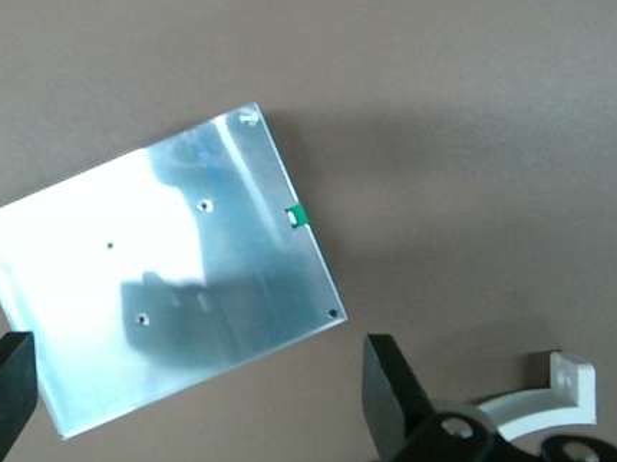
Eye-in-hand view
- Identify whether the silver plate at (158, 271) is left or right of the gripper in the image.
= left
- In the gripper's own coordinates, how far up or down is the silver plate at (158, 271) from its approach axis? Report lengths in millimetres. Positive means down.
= -8
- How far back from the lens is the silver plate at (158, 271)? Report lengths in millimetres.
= 229
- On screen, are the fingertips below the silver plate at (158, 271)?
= yes
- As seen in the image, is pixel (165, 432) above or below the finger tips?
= below
